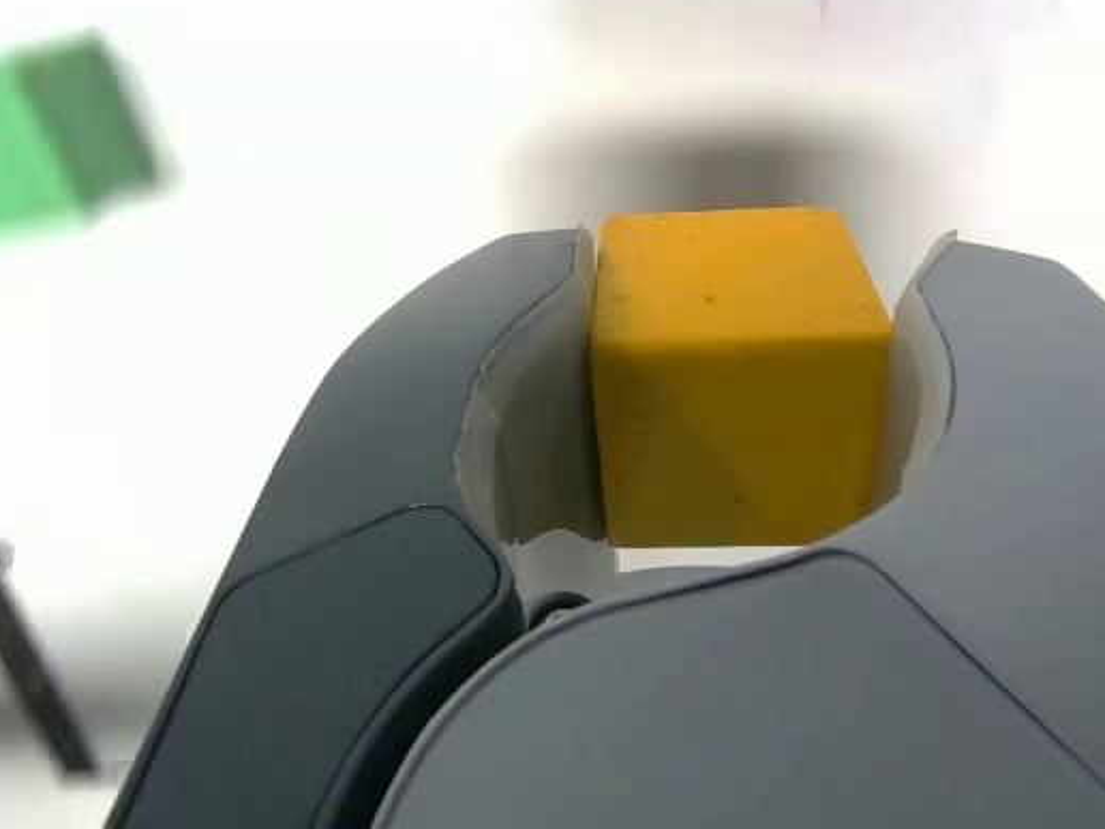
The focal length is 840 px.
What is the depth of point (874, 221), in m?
0.25
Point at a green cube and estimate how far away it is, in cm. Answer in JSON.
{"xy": [28, 138], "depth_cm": 19.1}
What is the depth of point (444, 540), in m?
0.07
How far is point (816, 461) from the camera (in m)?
0.11
